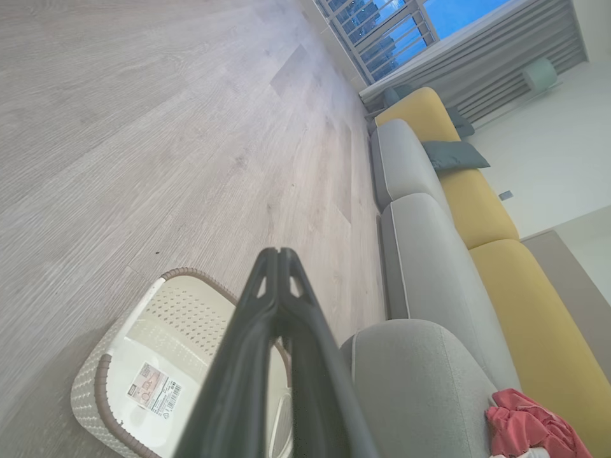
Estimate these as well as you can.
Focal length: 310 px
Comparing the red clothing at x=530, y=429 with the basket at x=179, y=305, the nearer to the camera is the basket.
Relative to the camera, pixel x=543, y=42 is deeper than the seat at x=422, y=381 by 261 cm.
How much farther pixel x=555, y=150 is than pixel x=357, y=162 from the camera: 57 cm.
